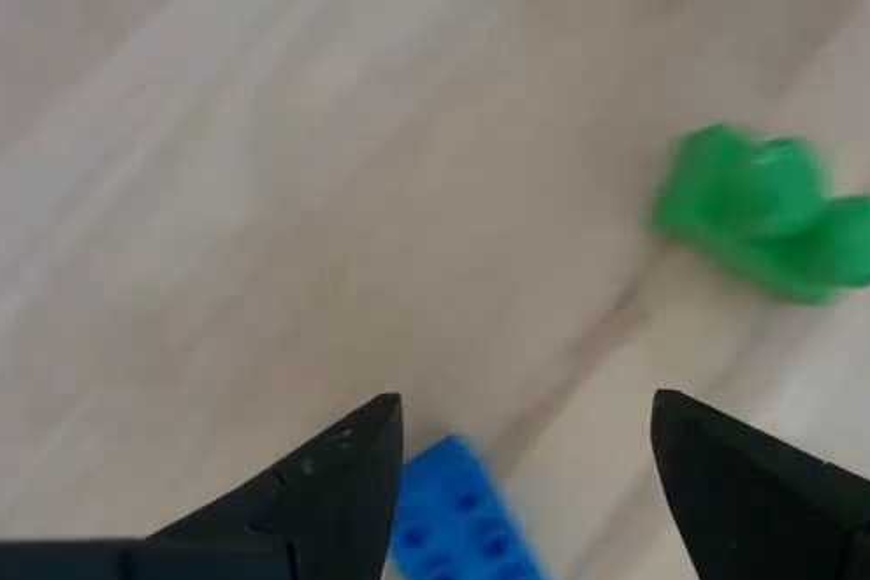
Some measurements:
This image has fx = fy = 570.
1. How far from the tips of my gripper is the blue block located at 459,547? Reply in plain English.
From the end effector fingertips to the blue block located at 459,547 it is 6.0 cm.
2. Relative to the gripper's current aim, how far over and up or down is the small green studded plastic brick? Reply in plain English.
In the wrist camera view, aligning the jaws with the small green studded plastic brick takes a move of 8.6 cm right and 2.1 cm up.
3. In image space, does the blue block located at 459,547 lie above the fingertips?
No.
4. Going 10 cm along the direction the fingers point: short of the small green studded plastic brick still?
No.
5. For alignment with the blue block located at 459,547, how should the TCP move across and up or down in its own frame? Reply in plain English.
The sideways and vertical offset from the gripper's axis to the blue block located at 459,547 is 1.4 cm left and 5.2 cm down.
